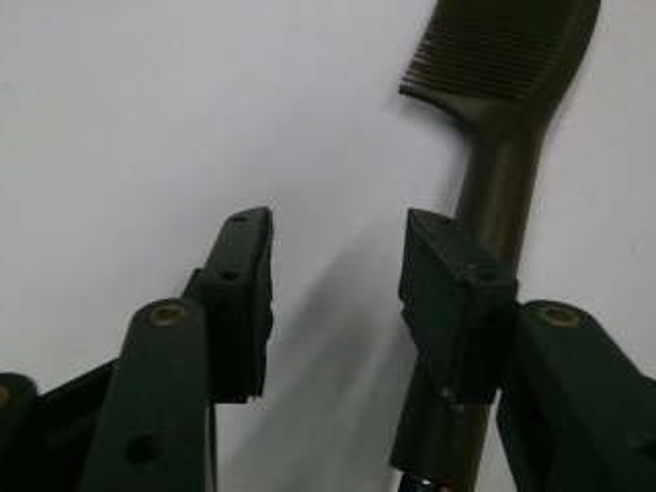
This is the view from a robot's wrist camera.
Checking: how far is point (433, 228) from my camera right now in centimetres? Answer in a sentence. Answer: The camera is 9.4 centimetres from point (433, 228).
How far away does point (538, 177) sit from the point where this was shot in centimetres? Tell me briefly. Answer: Depth: 13.9 centimetres.
Camera distance of point (158, 56) in centimetres? Tell me briefly. Answer: Estimated at 15.0 centimetres.
Is point (396, 349) less than 20 centimetres from the camera? Answer: Yes
What's the as-the-crow-flies distance from point (226, 21) to point (158, 56) in centimetres? Tell me briefly. Answer: Roughly 2.7 centimetres.
From where the camera is, is point (474, 417) the more distant one compared to point (144, 333)? Answer: Yes
What distance separates point (433, 228) from point (144, 333) in centimetres? Tell me briefly. Answer: approx 5.9 centimetres
